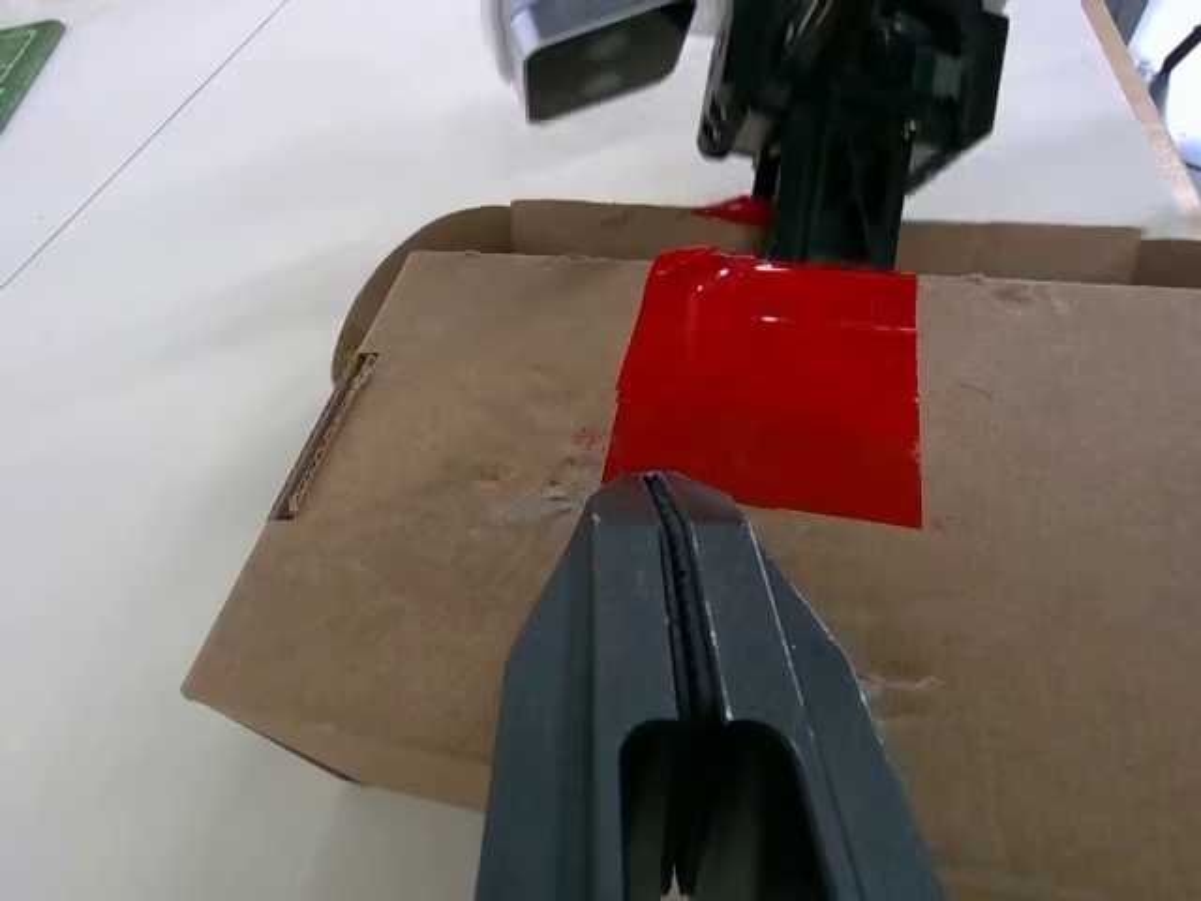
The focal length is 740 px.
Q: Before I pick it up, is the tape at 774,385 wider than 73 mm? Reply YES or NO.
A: NO
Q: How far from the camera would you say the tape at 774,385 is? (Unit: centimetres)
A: 11.7
